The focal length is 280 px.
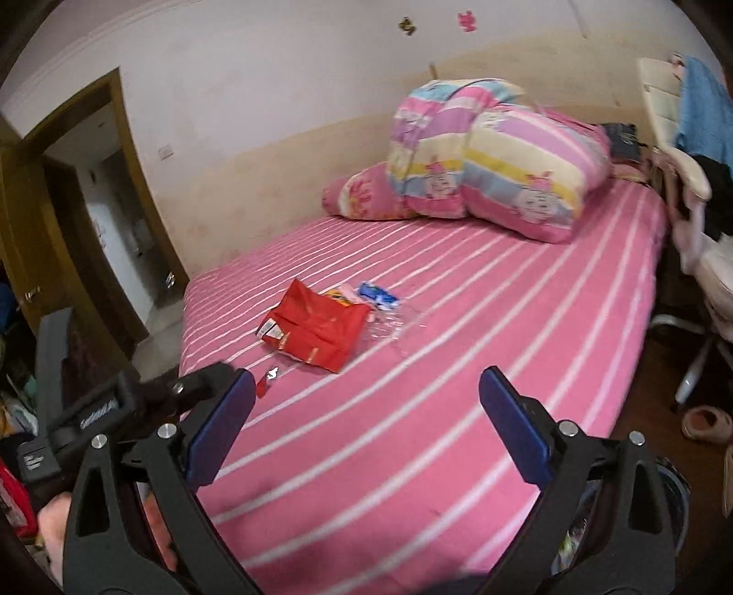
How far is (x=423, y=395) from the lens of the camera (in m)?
0.324

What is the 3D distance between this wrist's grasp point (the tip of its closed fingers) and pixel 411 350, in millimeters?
287

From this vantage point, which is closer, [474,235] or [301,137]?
[474,235]

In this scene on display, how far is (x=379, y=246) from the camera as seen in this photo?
81.8cm

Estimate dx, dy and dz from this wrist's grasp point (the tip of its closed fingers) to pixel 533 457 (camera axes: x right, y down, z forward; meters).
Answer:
(0.050, 0.014, -0.064)

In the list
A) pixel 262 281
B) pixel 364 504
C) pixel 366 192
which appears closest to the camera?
pixel 364 504

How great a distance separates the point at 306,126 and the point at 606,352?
1.947 m

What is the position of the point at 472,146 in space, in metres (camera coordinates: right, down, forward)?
(0.256, -0.365, 0.596)

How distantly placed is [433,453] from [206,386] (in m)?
0.230

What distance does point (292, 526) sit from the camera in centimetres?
20.7

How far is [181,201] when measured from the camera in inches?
52.82

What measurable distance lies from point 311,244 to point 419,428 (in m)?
0.916

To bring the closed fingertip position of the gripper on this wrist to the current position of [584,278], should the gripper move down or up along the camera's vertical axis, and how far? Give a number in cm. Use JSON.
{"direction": "up", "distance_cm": 6.3}

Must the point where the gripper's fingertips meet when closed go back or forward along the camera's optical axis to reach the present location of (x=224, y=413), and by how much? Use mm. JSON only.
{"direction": "back", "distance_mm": 45}

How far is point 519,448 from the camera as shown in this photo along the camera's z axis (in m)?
0.075

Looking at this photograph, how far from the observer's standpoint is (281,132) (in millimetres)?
1544

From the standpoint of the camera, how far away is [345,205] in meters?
1.185

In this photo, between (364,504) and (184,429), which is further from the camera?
(364,504)

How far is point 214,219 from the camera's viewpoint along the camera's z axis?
1489 millimetres

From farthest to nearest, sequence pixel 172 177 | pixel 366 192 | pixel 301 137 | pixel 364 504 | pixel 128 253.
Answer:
pixel 128 253
pixel 301 137
pixel 172 177
pixel 366 192
pixel 364 504

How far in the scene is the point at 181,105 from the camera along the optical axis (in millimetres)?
1127

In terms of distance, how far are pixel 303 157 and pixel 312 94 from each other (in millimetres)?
488

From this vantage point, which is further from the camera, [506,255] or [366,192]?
[366,192]

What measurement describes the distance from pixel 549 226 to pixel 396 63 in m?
2.201

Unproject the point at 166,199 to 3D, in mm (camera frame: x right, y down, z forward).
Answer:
(-1190, -556, 1284)

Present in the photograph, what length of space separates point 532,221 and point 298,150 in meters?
1.581

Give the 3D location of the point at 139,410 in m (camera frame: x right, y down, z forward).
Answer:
(-0.105, 0.054, 0.089)
